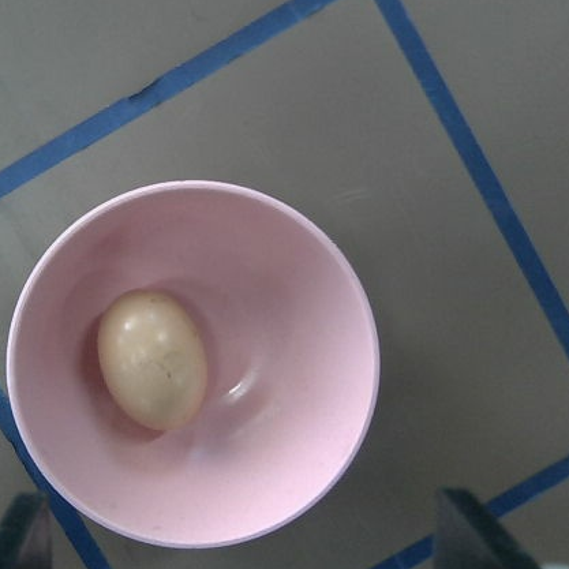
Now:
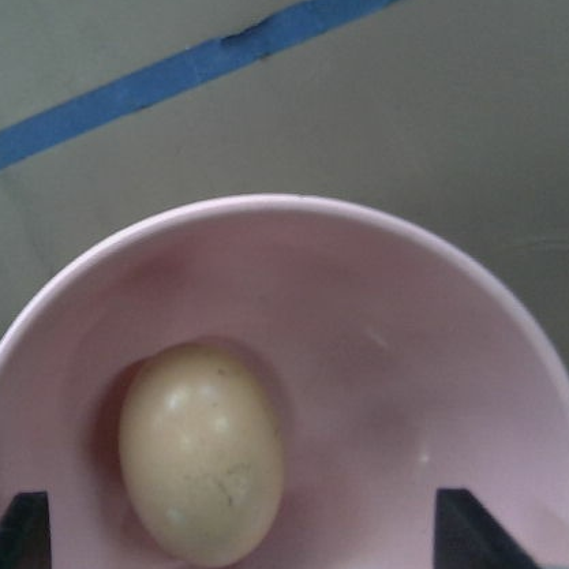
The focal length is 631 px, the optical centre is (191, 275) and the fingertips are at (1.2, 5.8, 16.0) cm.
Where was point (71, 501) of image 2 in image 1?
[75, 411]
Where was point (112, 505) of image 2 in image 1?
[103, 409]
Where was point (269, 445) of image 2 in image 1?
[192, 342]
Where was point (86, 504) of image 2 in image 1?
[85, 411]
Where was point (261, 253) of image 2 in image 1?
[170, 223]
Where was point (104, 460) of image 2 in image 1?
[93, 378]
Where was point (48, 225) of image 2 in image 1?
[33, 232]
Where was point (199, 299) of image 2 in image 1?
[137, 262]
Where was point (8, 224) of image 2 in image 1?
[7, 236]
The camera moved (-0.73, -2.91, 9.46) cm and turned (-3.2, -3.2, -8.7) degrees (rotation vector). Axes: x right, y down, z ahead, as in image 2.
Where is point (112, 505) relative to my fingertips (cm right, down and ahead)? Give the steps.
Same point in image 1: (103, 409)
Lens distortion: small
Corrected for the turn = (103, 409) rotated by (3.2, 3.2, 8.7) degrees = (123, 360)
Disparity in y = 360 - 505 = -145 px
Pixels from centre = 360 - 275 = 85 px
Depth = (focal length * move down - pixels from centre * move ahead) / disparity = (631 * (-2.91) - 85 * 9.46) / (-145) = (-1836.21 - 804.1) / (-145) = -2640.31 / (-145) = 18.2 cm
Right of the camera = (x - centre x) * depth / focal length = (112 - 191) * 18.2 / 631 = -2.3 cm
Down from the camera = (y - centre y) * depth / focal length = (505 - 275) * 18.2 / 631 = 6.6 cm
From the fingertips = (right, down, depth) - fingertips = (-2.3, 6.6, 18.2) - (1.2, 5.8, 16.0) = (-3.5, 0.8, 2.2) cm
Would the fingertips close on that exact spot? no
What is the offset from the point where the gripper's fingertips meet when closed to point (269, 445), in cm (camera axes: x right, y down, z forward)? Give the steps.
Same point in image 1: (192, 342)
Lens distortion: small
Corrected for the turn = (192, 342) rotated by (3.2, 3.2, 8.7) degrees = (220, 309)
Disparity in y = 309 - 445 = -136 px
Pixels from centre = 309 - 275 = 34 px
Depth = (focal length * move down - pixels from centre * move ahead) / disparity = (631 * (-2.91) - 34 * 9.46) / (-136) = (-1836.21 - 321.64) / (-136) = -2157.85 / (-136) = 15.9 cm
Right of the camera = (x - centre x) * depth / focal length = (269 - 191) * 15.9 / 631 = 2.0 cm
Down from the camera = (y - centre y) * depth / focal length = (445 - 275) * 15.9 / 631 = 4.3 cm
From the fingertips = (right, down, depth) - fingertips = (2.0, 4.3, 15.9) - (1.2, 5.8, 16.0) = (0.8, -1.5, -0.1) cm
Would the fingertips close on that exact spot? maybe
